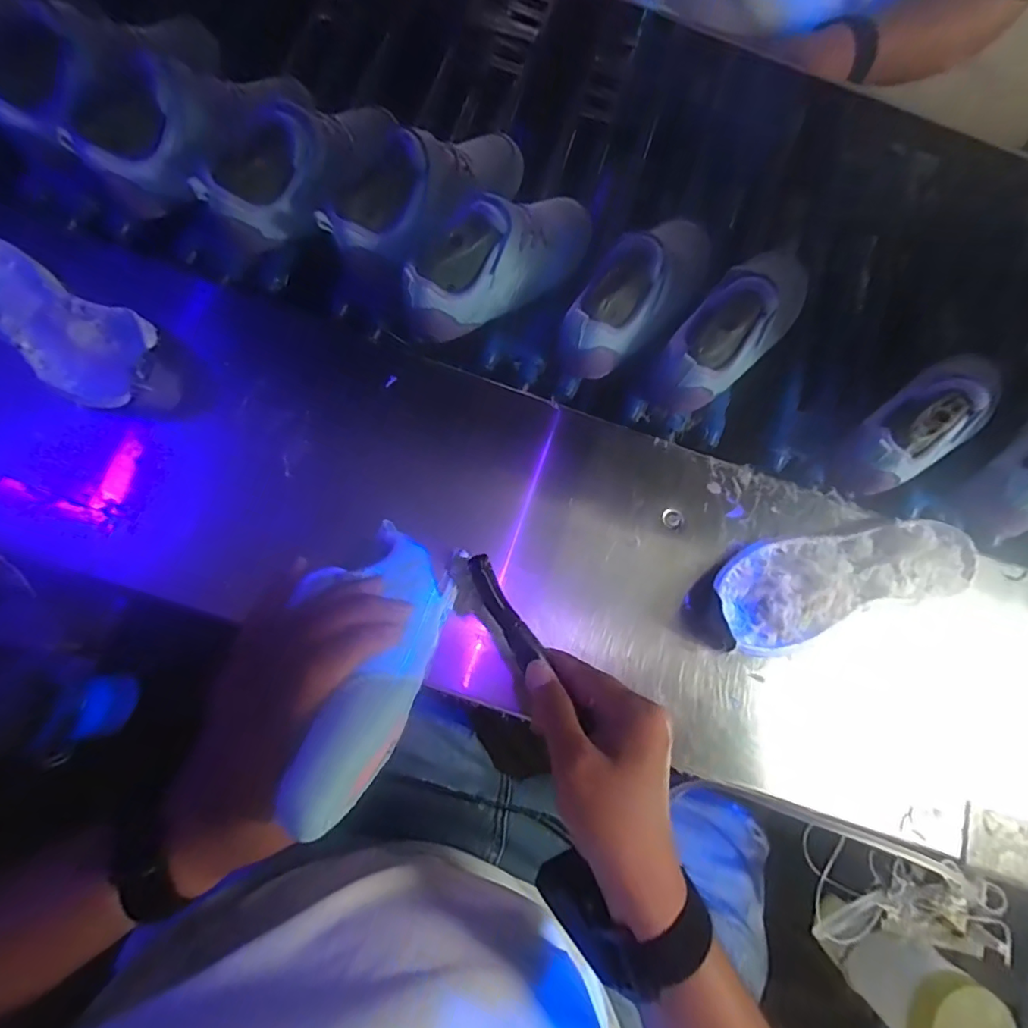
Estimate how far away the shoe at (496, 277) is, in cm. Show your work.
Opposite edges: (406, 311), (585, 208)
True size parallel to the image plane: about 17.7 cm
Size in pixels = sqrt((585 - 406)^2 + (311 - 208)^2) = 207 px
Focal length: about 530 px
Depth = focal length * true size / size in pixels = 530 * 17.7 / 207 = 45.3 cm
